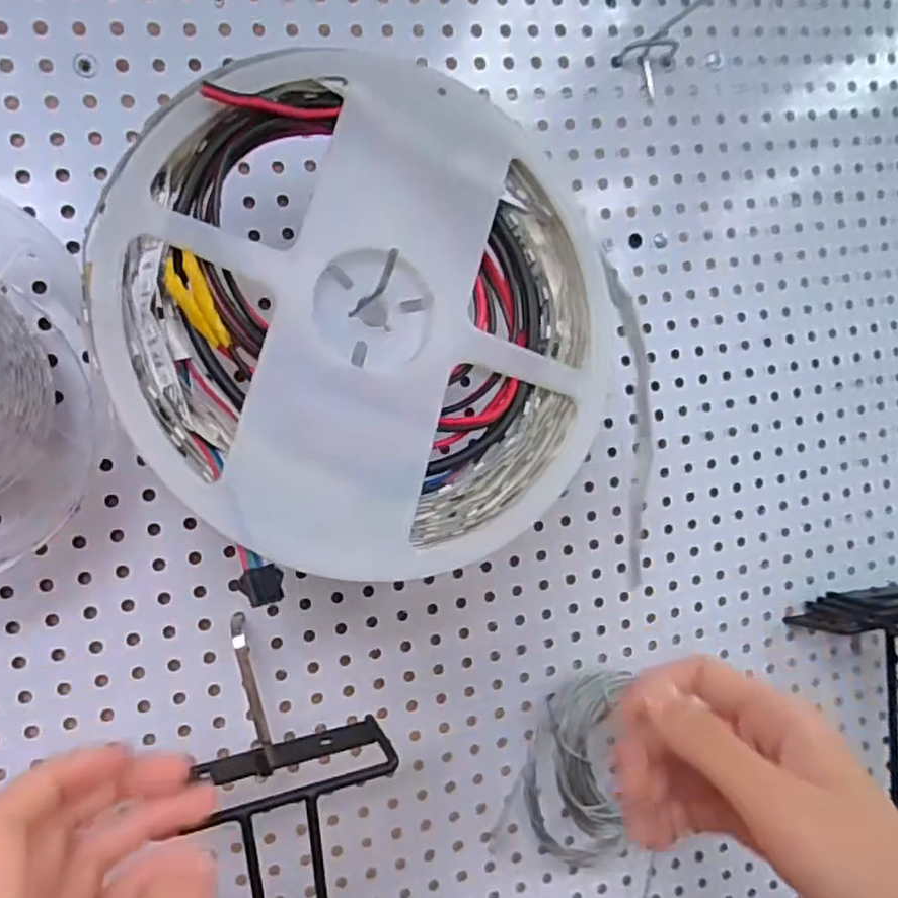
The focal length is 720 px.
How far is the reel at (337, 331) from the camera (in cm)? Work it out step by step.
Opposite edges: (347, 50), (347, 580)
True size ≈ 19.7 cm
Size in the image = 580 - 50 = 530 px
Distance from the camera = focal length * true size / size in the image = 720 * 19.7 / 530 = 26.8 cm
